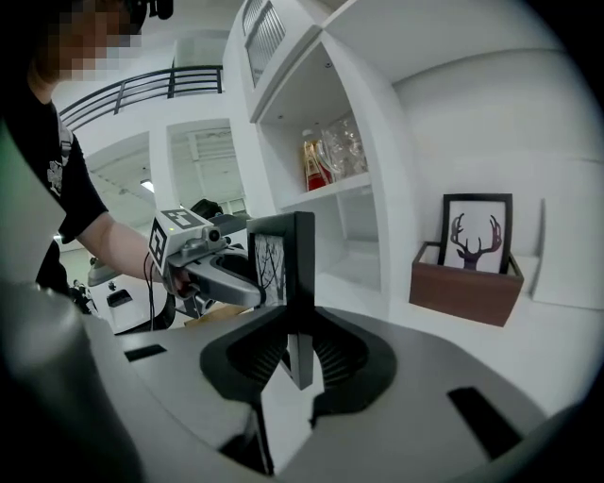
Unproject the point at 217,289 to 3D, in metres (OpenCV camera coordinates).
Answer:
(-0.092, 0.056, 0.137)

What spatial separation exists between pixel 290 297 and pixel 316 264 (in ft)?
1.16

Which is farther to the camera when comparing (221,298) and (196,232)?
(196,232)

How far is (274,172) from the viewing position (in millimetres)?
351

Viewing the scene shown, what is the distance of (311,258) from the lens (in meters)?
0.10

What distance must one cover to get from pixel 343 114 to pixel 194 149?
8.913 feet

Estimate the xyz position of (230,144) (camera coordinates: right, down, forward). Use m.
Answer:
(-1.298, -1.694, 2.159)

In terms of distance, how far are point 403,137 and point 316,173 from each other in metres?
0.21

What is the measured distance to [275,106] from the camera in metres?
0.26

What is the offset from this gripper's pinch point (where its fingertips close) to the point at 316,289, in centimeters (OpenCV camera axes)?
(4.7, 9.1, 27.9)

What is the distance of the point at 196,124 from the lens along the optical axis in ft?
4.12

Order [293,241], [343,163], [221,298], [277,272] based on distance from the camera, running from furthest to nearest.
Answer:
[343,163] → [221,298] → [277,272] → [293,241]

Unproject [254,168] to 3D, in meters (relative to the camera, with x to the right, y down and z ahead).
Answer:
(-0.391, -0.568, 1.064)

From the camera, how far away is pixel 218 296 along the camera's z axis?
14.0 centimetres

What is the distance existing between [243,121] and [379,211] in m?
1.45

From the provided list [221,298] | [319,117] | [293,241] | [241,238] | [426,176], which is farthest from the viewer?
[241,238]

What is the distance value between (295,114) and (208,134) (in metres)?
2.31

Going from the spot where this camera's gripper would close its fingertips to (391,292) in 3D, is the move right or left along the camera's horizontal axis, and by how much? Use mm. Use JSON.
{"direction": "right", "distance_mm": 134}

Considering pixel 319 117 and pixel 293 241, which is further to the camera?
pixel 319 117

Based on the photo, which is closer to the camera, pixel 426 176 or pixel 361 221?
pixel 426 176

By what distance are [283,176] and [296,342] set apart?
0.37 meters

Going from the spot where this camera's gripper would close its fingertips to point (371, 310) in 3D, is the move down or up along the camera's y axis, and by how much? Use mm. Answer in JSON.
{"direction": "down", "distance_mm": 98}

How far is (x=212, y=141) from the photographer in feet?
6.18

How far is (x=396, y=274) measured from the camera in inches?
7.21

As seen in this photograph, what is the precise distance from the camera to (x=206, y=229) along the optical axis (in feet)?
0.62

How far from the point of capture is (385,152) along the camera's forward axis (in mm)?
150

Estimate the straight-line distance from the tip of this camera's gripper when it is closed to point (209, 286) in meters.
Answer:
0.10
